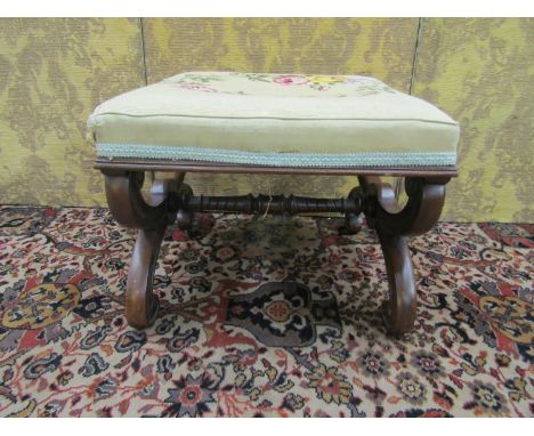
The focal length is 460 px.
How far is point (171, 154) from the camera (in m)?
0.586
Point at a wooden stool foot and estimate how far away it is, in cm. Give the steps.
Location: (143, 279)
Endpoints: (137, 328), (150, 229)
Size in the image = √((150 - 137)² + (328 - 229)²) = 100 px
True size ≈ 15.9 cm
Depth = focal length × true size / size in the image = 460 × 15.9 / 100 = 73.1 cm
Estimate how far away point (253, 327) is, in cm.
76.6
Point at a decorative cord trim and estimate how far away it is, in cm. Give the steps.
Location: (277, 158)
Endpoints: (96, 147), (455, 161)
Size in the image = √((455 - 96)² + (161 - 147)²) = 359 px
True size ≈ 45.7 cm
Depth = focal length × true size / size in the image = 460 × 45.7 / 359 = 58.6 cm
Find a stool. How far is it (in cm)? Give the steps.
Location: (273, 147)
Endpoints: (98, 154), (454, 168)
Size in the image = √((454 - 98)² + (168 - 154)²) = 356 px
True size ≈ 45.6 cm
Depth = focal length × true size / size in the image = 460 × 45.6 / 356 = 58.9 cm
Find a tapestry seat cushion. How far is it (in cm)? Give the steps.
Location: (276, 123)
Endpoints: (91, 116), (458, 127)
Size in the image = √((458 - 91)² + (127 - 116)²) = 367 px
True size ≈ 46.2 cm
Depth = focal length × true size / size in the image = 460 × 46.2 / 367 = 57.9 cm
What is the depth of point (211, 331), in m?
0.752
